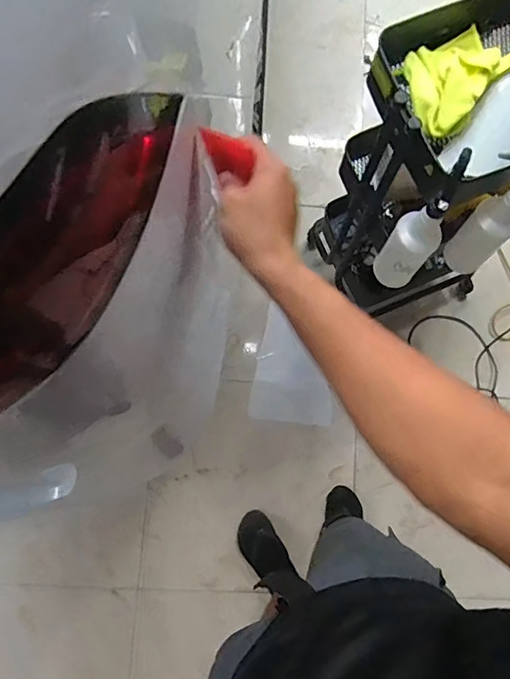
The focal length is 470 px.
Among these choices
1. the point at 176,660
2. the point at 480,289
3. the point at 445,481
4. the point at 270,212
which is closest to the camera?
the point at 445,481

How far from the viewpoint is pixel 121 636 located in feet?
4.013

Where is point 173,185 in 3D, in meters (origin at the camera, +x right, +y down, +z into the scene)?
(-0.195, -0.372, 1.217)

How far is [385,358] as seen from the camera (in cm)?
35.1

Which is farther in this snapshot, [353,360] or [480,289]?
[480,289]

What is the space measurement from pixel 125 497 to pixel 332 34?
176.8cm

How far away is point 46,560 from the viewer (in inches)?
50.24

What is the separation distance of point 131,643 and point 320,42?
6.798ft

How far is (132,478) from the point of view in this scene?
1326 mm

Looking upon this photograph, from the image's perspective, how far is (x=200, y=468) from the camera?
1338 millimetres

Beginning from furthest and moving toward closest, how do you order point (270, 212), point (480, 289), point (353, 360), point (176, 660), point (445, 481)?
point (480, 289) → point (176, 660) → point (270, 212) → point (353, 360) → point (445, 481)

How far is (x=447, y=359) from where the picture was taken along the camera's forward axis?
150.8 centimetres

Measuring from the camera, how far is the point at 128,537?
129.5 cm

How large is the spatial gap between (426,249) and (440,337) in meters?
0.736

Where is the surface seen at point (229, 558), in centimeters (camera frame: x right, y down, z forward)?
(-7.0, 60.3, 126.0)

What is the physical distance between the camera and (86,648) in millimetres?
1235

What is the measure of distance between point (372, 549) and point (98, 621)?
3.268ft

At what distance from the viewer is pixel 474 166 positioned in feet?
2.775

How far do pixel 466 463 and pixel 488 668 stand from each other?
123 millimetres

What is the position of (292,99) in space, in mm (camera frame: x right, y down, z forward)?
(143, -868, 1812)

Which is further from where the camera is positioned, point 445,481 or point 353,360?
point 353,360

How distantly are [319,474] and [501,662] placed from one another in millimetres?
1125

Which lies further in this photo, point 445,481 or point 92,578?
point 92,578
